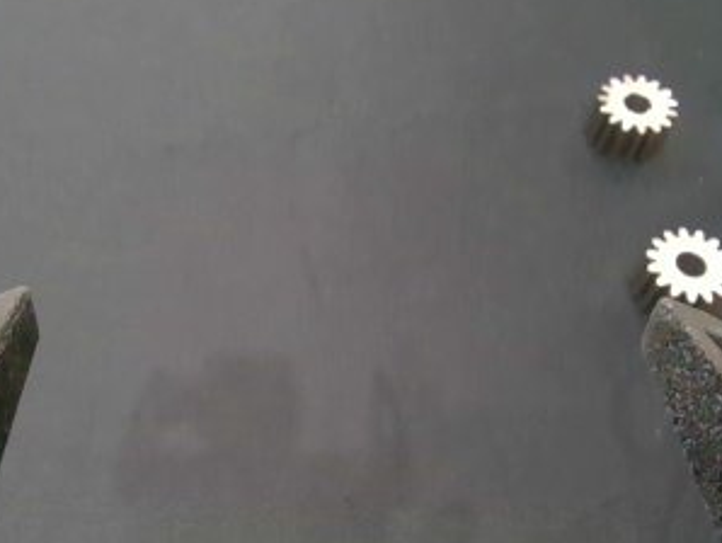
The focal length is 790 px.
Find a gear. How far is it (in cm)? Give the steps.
Pixel: (628, 124)
Edge pixels: (620, 156), (646, 78)
Apparent size = √((646 − 620)² + (156 − 78)²) = 82 px
Physical size ≈ 4.5 cm
Depth = focal length × physical size ÷ apparent size = 790 × 4.5 ÷ 82 = 43.4 cm
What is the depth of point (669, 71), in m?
0.47
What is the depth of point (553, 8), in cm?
49.2
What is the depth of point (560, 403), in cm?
37.4
